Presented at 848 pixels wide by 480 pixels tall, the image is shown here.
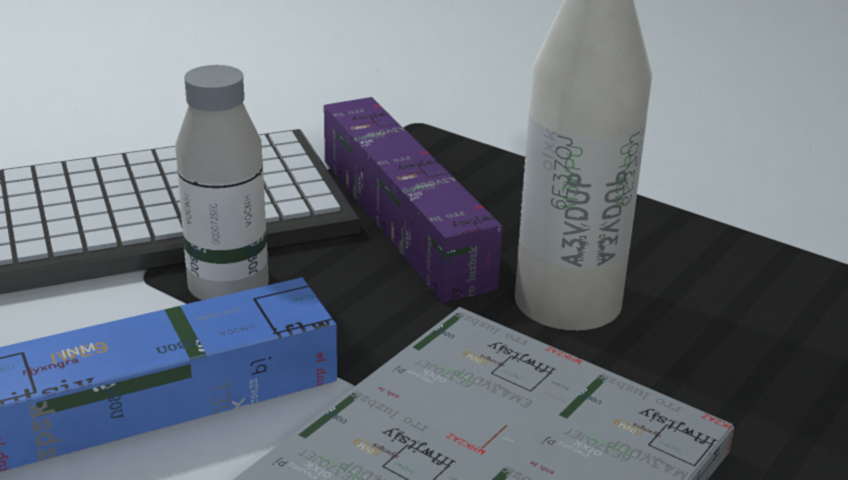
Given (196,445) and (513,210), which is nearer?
(196,445)

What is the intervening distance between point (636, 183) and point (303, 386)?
0.20m

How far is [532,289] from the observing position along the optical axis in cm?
64.1

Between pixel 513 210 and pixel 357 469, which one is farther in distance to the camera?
pixel 513 210

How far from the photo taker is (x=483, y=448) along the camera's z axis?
20.93 inches

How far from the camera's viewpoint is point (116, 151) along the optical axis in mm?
814

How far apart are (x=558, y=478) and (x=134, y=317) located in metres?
0.22

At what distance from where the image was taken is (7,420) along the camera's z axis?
0.52 m

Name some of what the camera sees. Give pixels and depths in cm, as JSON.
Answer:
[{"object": "box", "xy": [413, 200], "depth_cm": 67.2}]

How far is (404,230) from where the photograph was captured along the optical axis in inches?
27.23

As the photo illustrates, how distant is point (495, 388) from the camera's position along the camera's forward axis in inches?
22.41

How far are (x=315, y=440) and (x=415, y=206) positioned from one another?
0.18m

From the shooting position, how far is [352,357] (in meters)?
0.61

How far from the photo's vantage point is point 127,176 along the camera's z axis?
0.74 m

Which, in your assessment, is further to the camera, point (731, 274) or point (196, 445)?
point (731, 274)

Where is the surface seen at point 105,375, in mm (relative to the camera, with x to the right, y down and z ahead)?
(-145, 62, 538)

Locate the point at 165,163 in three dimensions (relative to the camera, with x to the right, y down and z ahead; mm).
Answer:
(-166, -49, 760)

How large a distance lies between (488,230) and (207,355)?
0.18m
